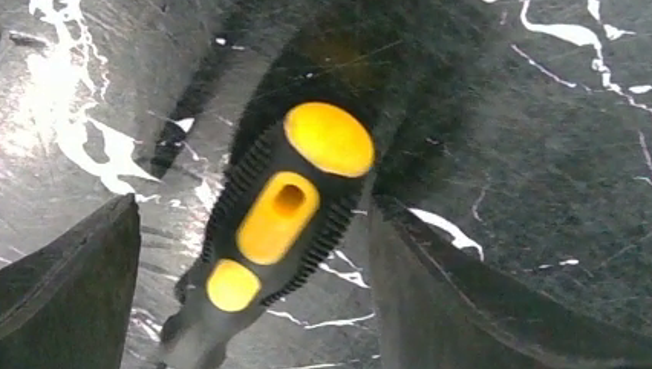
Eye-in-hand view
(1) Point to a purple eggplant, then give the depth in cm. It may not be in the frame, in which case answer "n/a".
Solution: n/a
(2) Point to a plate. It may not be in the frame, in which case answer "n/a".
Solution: n/a
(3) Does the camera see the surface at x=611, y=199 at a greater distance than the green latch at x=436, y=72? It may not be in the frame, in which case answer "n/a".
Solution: n/a
(4) Guess how far the small screwdriver at x=276, y=210 is from the lens. Measure in cm. It may not be in the frame, in which case answer "n/a".
Solution: 12.4
